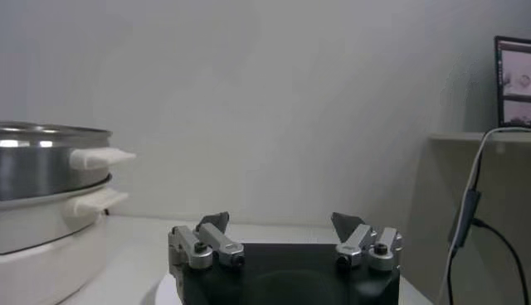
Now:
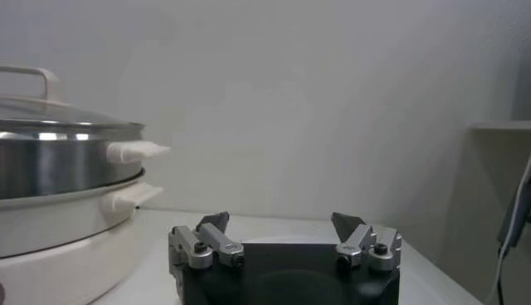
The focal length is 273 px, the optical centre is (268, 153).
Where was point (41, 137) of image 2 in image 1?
[1, 144]
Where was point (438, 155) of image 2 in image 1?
[399, 163]
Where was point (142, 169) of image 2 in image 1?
[108, 175]
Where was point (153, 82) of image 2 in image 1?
[125, 90]
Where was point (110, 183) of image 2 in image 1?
[73, 189]
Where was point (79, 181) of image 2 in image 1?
[40, 187]
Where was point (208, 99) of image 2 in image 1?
[181, 108]
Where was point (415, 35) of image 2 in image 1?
[377, 51]
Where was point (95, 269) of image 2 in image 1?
[56, 274]
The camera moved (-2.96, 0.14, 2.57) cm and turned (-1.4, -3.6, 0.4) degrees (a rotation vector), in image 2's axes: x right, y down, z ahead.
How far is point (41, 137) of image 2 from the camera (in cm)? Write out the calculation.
Same point in image 1: (1, 144)
Lens distortion: small
Corrected for the turn = (1, 144) rotated by (1.4, 3.6, -0.4) degrees = (32, 140)
Parallax in x = 32 - 41 = -9 px, too small to triangulate
Estimated depth ≈ 25.9 cm
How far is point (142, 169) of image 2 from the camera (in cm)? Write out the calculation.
Same point in image 1: (108, 175)
Lens distortion: small
Corrected for the turn = (108, 175) rotated by (1.4, 3.6, -0.4) degrees = (131, 169)
Parallax in x = 131 - 142 = -11 px
Pixels from centre = 131 - 268 = -137 px
Depth = (focal length × move right - pixels from centre × move ahead) / parallax = (273 × (-2.96) - (-137) × 2.57) / (-11) = (-808.08 - (-352.09)) / (-11) = -455.99 / (-11) = 41.5 cm
